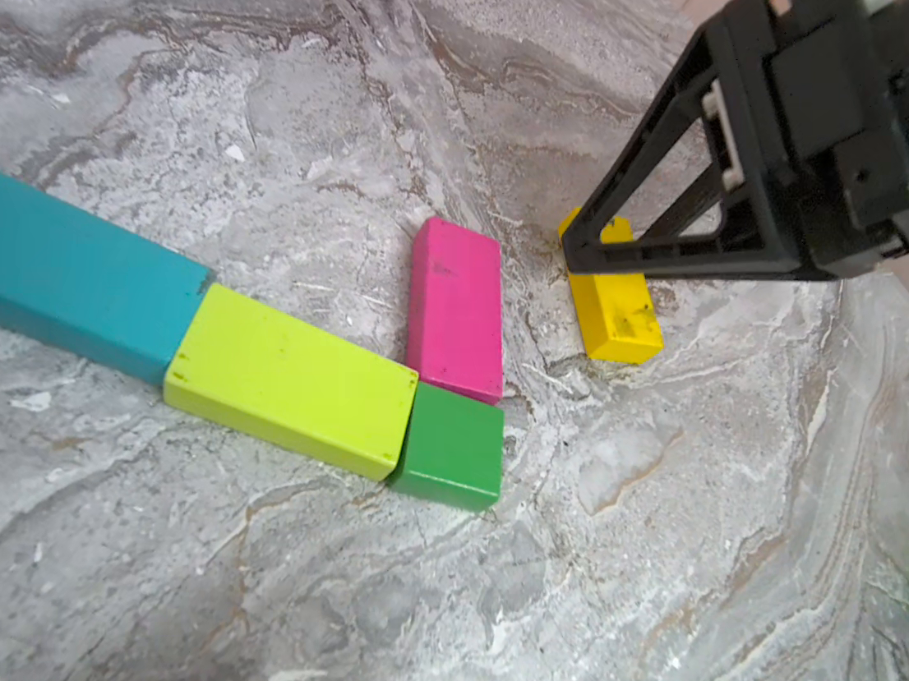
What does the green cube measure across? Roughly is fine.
3 cm
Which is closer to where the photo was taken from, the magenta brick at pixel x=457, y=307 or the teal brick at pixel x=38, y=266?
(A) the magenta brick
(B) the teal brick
(B)
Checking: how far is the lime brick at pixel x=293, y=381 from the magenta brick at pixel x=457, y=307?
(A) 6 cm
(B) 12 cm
(A)
